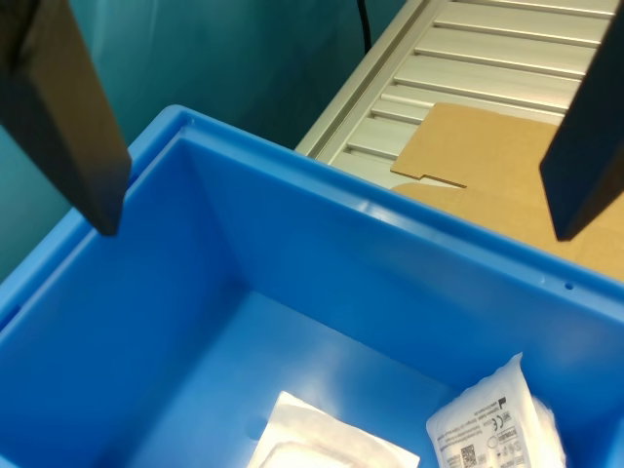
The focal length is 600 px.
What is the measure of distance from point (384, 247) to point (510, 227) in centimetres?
16.3

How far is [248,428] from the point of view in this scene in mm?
320

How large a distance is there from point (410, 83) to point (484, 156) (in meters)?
0.102

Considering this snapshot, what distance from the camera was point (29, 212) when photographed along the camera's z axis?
1.304 ft

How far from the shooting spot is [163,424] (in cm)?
32.8

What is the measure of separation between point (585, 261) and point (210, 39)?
0.332m

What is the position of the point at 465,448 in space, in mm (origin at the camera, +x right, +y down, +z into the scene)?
(69, 99, 276)

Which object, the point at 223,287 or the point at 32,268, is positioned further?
the point at 223,287

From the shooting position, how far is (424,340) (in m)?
0.291

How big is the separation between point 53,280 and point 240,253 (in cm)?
11.5

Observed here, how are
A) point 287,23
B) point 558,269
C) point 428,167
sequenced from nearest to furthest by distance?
1. point 558,269
2. point 428,167
3. point 287,23

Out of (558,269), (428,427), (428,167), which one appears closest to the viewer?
(558,269)

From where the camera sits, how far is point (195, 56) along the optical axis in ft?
1.605

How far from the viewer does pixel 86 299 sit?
252 millimetres

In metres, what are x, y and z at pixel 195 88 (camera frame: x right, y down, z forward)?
(-0.099, -0.121, 0.506)

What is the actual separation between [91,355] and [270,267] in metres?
0.099

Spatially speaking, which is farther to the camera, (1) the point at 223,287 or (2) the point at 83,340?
(1) the point at 223,287

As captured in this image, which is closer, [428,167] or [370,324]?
[370,324]

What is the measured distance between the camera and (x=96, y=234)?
0.243 m

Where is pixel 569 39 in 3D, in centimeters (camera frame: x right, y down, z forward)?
(19.9, -15.1, 47.5)

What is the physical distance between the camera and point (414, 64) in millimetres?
491

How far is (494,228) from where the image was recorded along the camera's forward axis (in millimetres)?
375

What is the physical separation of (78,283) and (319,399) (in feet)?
0.471
